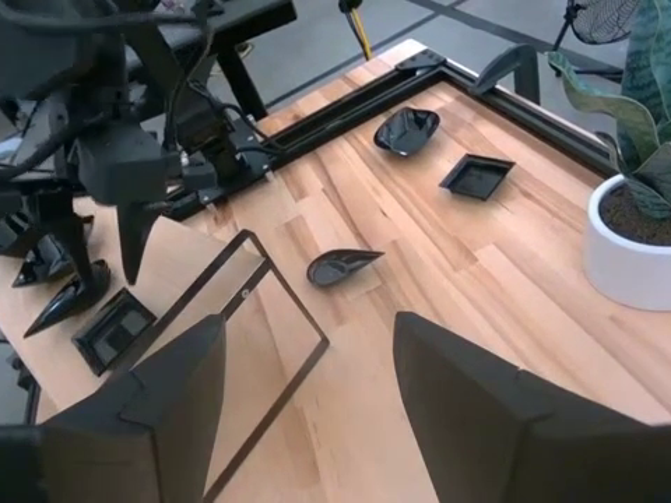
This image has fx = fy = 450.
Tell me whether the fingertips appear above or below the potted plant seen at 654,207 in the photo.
Below.
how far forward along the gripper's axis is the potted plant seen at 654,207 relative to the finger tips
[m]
0.226 m.
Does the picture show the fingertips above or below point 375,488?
Above.
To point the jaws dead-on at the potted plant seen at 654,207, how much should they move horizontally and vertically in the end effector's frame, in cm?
27.2 cm to the right and 2.8 cm down.
